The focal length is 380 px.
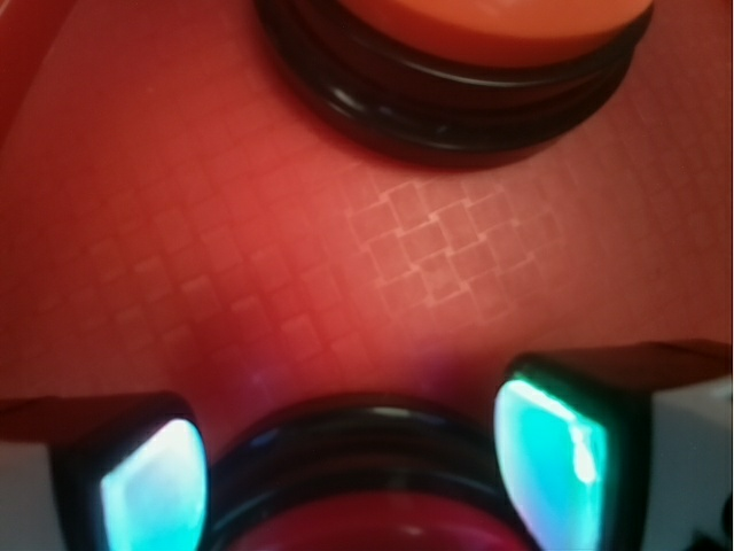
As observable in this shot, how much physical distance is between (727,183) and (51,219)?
159 millimetres

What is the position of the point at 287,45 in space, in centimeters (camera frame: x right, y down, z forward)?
(-1.3, -4.8, 7.5)

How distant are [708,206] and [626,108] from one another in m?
0.031

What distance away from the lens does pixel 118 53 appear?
0.257 ft

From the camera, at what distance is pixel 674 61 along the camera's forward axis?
0.082m

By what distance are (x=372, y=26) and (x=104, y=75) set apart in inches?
2.34

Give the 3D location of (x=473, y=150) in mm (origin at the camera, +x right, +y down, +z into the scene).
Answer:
(25, -26, 76)

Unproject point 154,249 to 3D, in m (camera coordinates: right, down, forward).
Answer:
(-0.041, -0.007, 0.079)

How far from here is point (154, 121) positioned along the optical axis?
79 mm

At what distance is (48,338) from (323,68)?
0.083 metres

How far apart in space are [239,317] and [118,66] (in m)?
0.062

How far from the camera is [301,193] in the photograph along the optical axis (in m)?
0.080

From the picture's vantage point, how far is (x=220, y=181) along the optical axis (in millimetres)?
79

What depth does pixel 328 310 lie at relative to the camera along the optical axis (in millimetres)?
80

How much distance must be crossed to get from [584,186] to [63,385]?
0.123m

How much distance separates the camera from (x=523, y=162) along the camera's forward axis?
0.265ft

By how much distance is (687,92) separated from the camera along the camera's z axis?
0.082 meters

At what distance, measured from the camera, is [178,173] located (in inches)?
3.12
